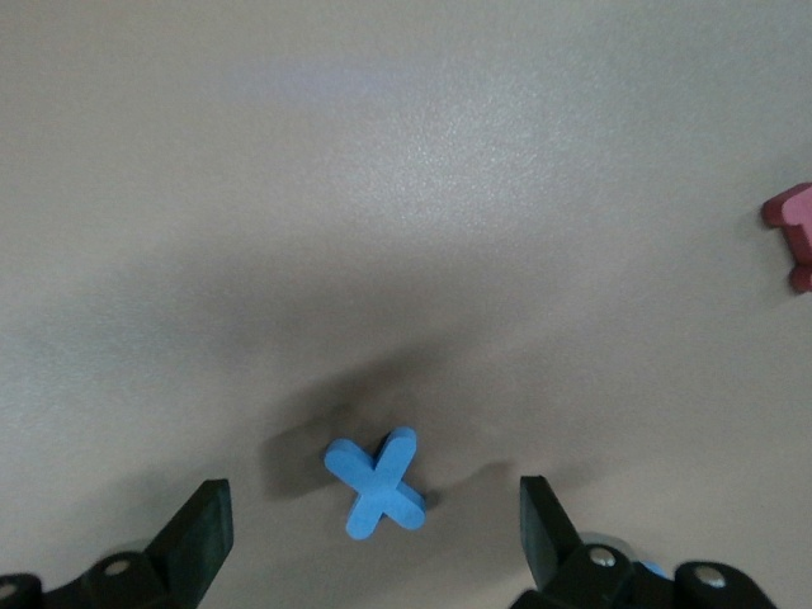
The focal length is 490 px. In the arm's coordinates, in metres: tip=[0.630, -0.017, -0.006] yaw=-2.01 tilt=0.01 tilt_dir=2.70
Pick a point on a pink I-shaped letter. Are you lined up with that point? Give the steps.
Pink I-shaped letter: at (788, 212)
Where the gripper would land: (376, 485)
Gap right in the picture: about 0.124 m
Gap up in the picture: about 0.088 m
Picture right, in the arm's axes = (cos(yaw), sin(yaw)) = (cos(-2.01), sin(-2.01)) = (-0.425, -0.905)
Picture up, in the arm's axes = (-sin(yaw), cos(yaw)) = (0.905, -0.425)
Move = gap right * picture right + gap up * picture up = 0.124 * (-0.425, -0.905) + 0.088 * (0.905, -0.425) = (0.027, -0.150) m
New position = tip + move = (0.630, -0.017) + (0.027, -0.150) = (0.657, -0.167) m
Length of the move = sqrt(0.027^2 + (-0.150)^2) = 0.152 m
Lined up (within 0.02 m)? 0.152 >= 0.02, so no
